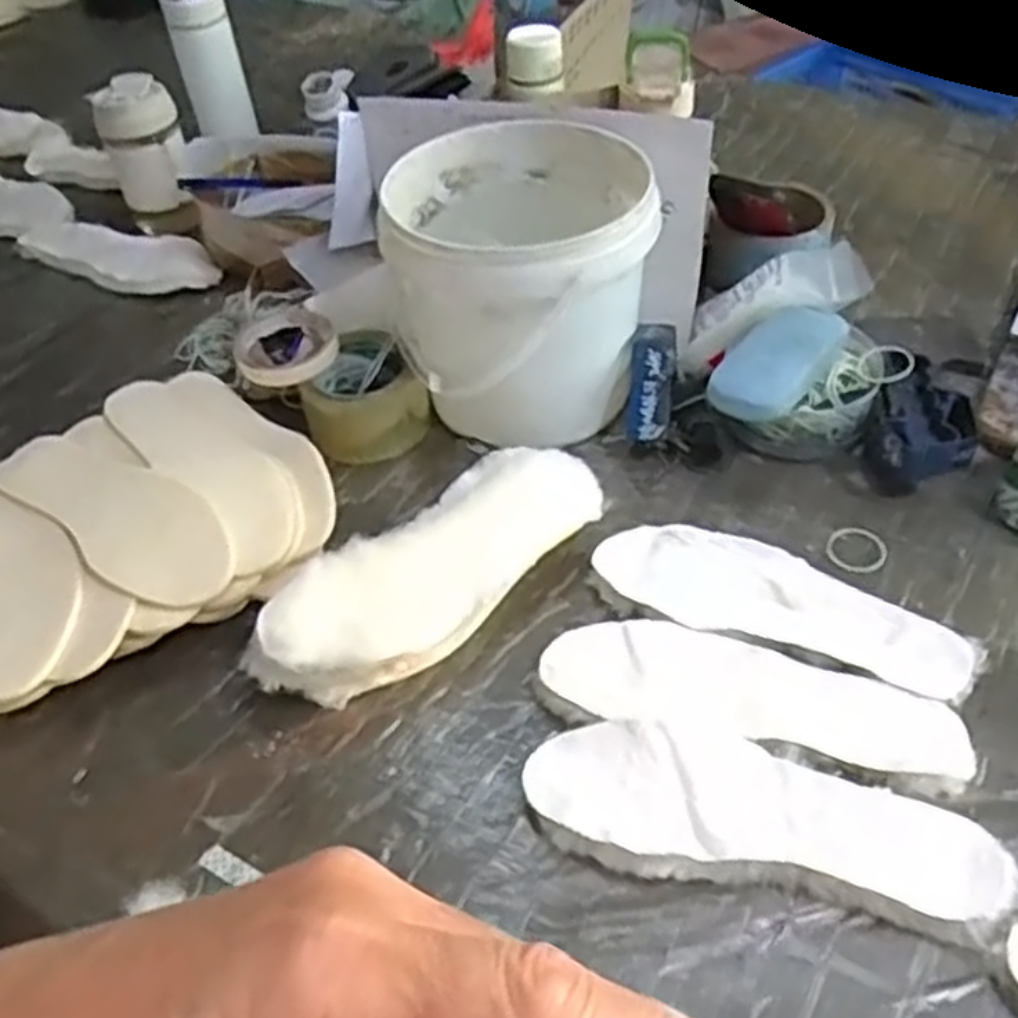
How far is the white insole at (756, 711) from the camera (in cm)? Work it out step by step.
Edge pixels: (542, 652), (969, 734)
Physical size ~ 27.6 cm
Size in the image = sqrt((969 - 542)**2 + (734 - 652)**2) = 435 px
Focal length ~ 980 px
Distance from the camera = focal length * physical size / size in the image = 980 * 27.6 / 435 = 62.2 cm
